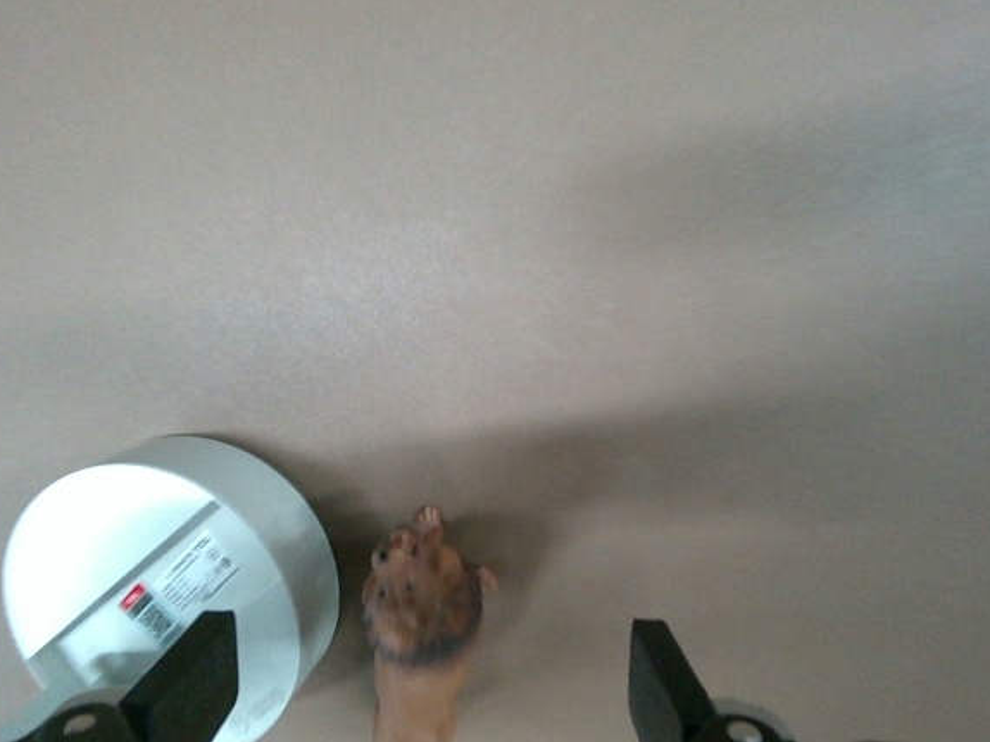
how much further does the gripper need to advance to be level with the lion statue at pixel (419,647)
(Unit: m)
Moving straight along its axis, the tool tip reaches the level of the lion statue at pixel (419,647) after 0.013 meters.

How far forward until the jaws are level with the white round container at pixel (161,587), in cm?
The approach depth from the fingertips to the white round container at pixel (161,587) is about 7.9 centimeters.

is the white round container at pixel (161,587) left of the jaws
yes

